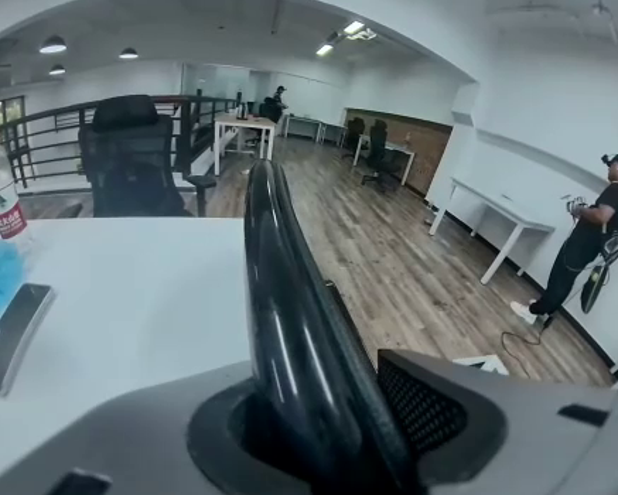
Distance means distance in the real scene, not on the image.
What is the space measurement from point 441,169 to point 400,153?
1.36m

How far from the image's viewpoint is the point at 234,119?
8.920ft

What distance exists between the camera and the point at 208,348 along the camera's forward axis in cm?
23.8

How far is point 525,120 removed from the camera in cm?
161.3

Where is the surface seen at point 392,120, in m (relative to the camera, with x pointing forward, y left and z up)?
(4.453, -1.935, 3.100)

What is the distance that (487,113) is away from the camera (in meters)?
2.12

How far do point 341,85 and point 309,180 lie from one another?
4.62 m

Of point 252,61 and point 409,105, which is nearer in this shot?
point 409,105

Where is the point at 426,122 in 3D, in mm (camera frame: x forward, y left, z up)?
(3464, -2252, 2523)

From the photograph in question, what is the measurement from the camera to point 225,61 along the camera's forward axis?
483.0 cm

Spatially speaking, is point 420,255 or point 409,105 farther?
point 409,105

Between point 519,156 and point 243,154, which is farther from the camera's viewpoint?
point 243,154

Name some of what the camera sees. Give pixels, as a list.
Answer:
- backrest [133,164]

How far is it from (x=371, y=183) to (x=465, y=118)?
2019mm

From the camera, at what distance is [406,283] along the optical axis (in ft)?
5.17

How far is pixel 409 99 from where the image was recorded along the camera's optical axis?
3.80 metres

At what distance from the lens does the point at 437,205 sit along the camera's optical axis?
3.22 metres

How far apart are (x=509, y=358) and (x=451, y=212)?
8.756 ft
